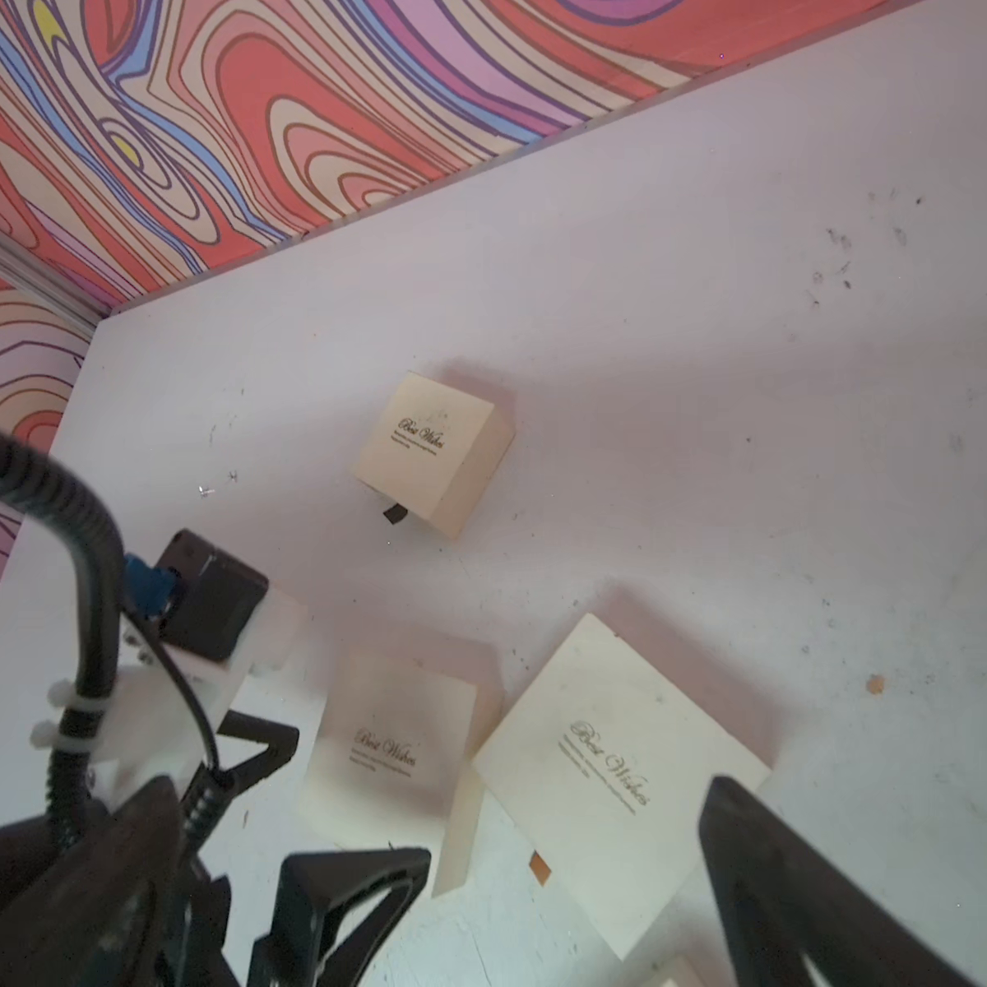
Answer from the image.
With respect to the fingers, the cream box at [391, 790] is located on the left.
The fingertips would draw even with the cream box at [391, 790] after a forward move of 13.5 cm.
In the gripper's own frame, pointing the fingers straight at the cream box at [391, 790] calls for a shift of 2.7 cm left and 17.7 cm down.
